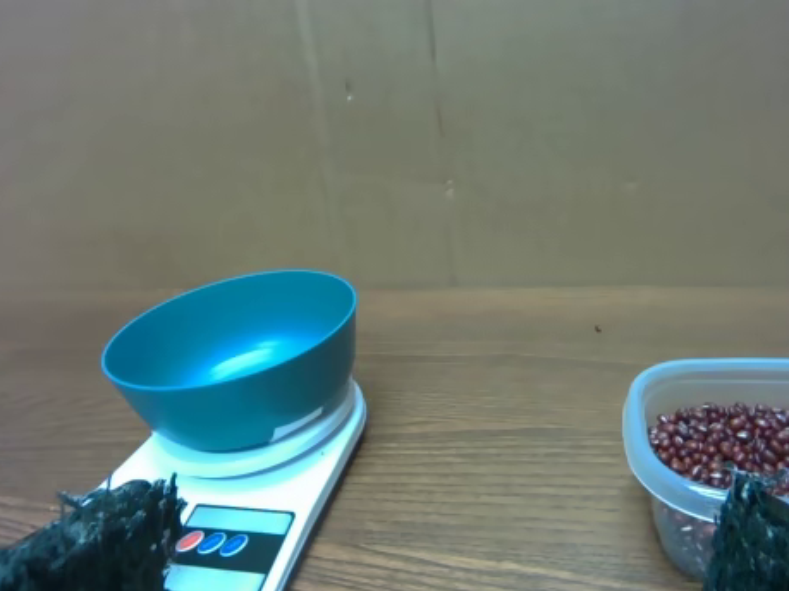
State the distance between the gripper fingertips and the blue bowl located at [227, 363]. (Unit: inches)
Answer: Approximately 15.3 in.
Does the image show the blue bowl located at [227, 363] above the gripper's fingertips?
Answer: Yes.
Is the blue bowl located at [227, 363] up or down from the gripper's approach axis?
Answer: It's down in the gripper's frame.
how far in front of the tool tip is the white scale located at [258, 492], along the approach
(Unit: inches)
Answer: 7.5 in more.
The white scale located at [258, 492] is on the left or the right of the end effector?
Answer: Left for the white scale located at [258, 492].
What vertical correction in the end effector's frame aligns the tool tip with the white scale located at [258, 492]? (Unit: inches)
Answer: The gripper should go 6.8 in down.
